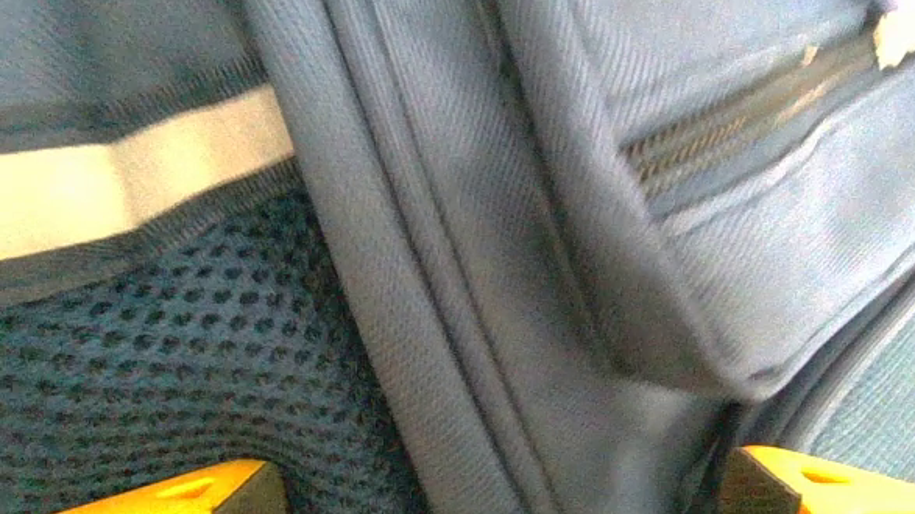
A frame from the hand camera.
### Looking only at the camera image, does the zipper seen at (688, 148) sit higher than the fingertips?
Yes.

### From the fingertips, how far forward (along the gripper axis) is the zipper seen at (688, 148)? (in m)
That'd be 0.015 meters.

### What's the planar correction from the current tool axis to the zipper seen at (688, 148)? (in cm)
To center the zipper seen at (688, 148) on the tool axis, the gripper moves 2.7 centimeters right and 4.8 centimeters up.

